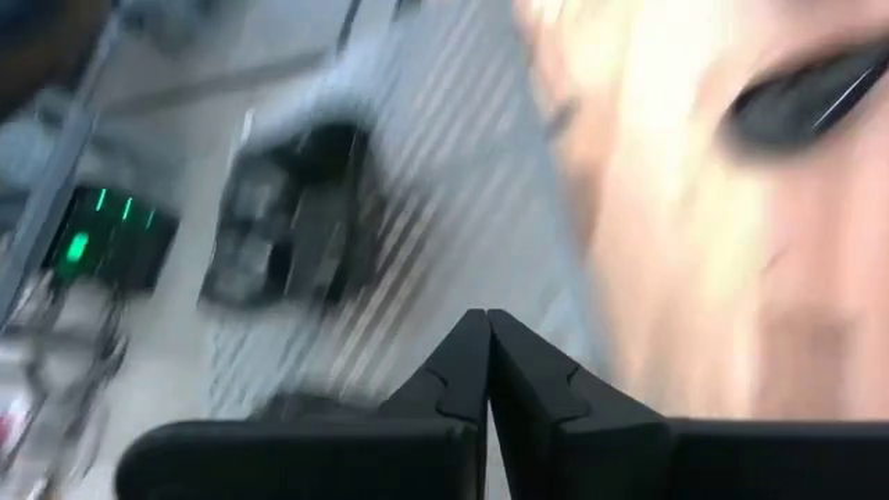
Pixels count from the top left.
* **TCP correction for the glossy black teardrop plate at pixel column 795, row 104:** 18.8 cm right, 4.9 cm up
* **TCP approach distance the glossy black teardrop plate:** 17.3 cm
